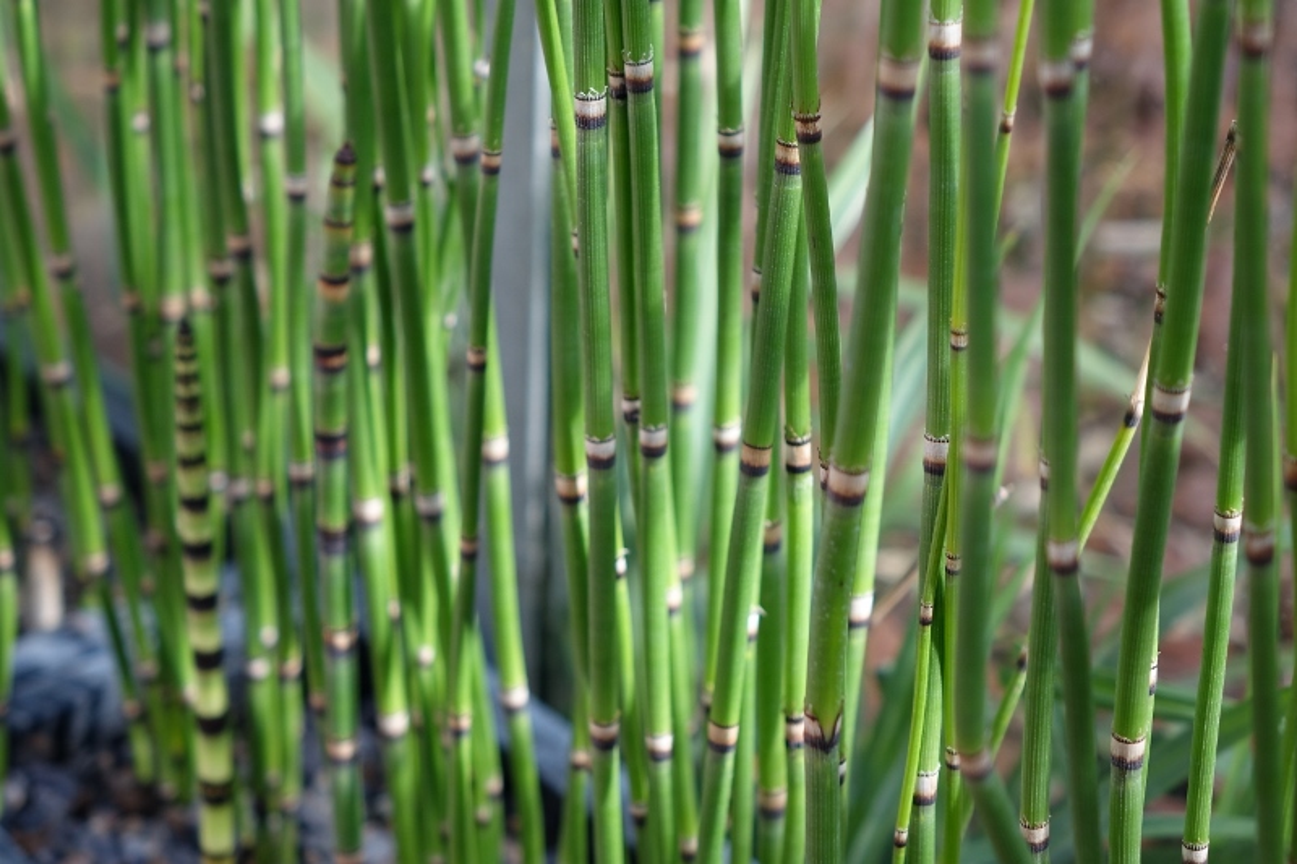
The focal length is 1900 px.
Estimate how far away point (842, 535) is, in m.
0.522
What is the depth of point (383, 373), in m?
0.709
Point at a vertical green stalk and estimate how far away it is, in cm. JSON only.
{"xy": [338, 511], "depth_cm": 72.9}
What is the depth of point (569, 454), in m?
0.627
